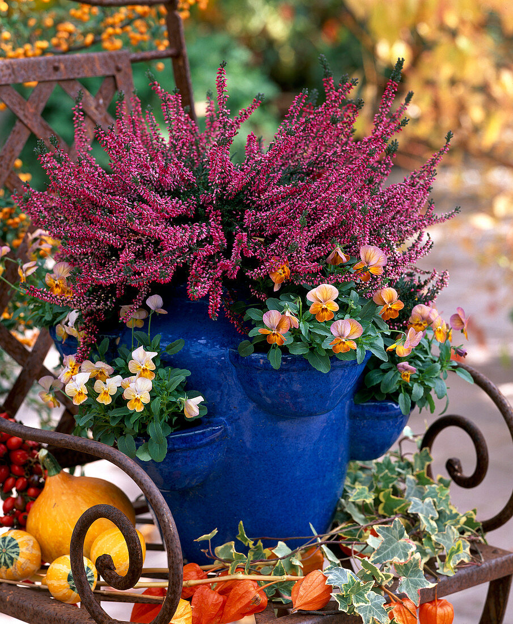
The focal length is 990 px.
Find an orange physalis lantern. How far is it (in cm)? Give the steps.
Position in the image: (311, 592)
Edges: (292, 610), (326, 578)
Size in pixels = √((326 - 292)² + (610 - 578)²) = 47 px
True size ≈ 4.0 cm
Distance from the camera = focal length · true size / size in pixels = 990 · 4.0 / 47 = 84.3 cm
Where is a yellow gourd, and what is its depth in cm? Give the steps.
Position in the image: (70, 509)
Edges: (28, 532), (113, 485)
Size in pixels = √((113 - 28)² + (532 - 485)²) = 97 px
True size ≈ 9.3 cm
Distance from the camera = focal length · true size / size in pixels = 990 · 9.3 / 97 = 94.9 cm
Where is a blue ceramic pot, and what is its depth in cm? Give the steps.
Position in the image: (261, 435)
Edges: (126, 331), (338, 498)
Size in pixels = √((338 - 126)² + (498 - 331)²) = 270 px
True size ≈ 24.8 cm
Distance from the camera = focal length · true size / size in pixels = 990 · 24.8 / 270 = 90.9 cm
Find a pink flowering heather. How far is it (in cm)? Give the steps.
Position in the image: (229, 199)
Edges: (33, 222), (432, 178)
Size in pixels = √((432 - 33)² + (222 - 178)²) = 401 px
True size ≈ 36.2 cm
Distance from the camera = focal length · true size / size in pixels = 990 · 36.2 / 401 = 89.4 cm
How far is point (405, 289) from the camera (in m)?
0.963
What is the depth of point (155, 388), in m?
0.862
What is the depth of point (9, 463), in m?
1.016
